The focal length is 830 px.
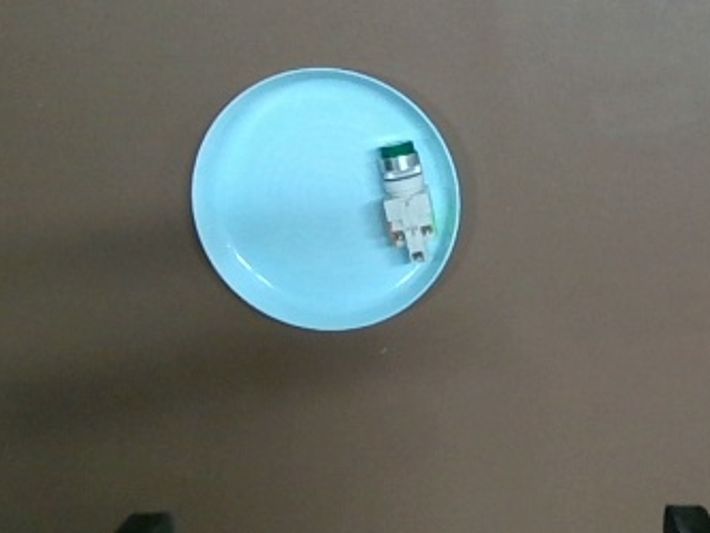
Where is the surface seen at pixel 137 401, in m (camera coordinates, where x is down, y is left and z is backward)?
(0.101, 0.160, -0.658)

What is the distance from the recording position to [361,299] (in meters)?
0.601

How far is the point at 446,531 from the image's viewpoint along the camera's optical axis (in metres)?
0.652

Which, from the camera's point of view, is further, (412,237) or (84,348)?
(84,348)

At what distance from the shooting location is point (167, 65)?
58.1 cm

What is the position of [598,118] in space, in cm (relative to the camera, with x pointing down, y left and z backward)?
(-10.2, -16.6, -54.5)

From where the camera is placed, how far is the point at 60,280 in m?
0.638

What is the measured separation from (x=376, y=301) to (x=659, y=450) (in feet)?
0.798

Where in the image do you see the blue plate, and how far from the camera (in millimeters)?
[278, 210], 594 millimeters

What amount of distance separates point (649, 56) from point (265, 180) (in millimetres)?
278

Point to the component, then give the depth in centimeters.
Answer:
[406,199], 54.6 centimeters

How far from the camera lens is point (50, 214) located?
625 mm

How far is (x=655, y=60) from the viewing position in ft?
1.734

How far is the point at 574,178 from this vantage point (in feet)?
1.835

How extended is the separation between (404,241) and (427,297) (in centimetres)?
6.4

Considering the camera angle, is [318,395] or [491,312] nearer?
[491,312]

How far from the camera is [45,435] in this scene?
0.677 m

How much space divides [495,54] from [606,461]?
1.035ft

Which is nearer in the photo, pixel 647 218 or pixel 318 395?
pixel 647 218
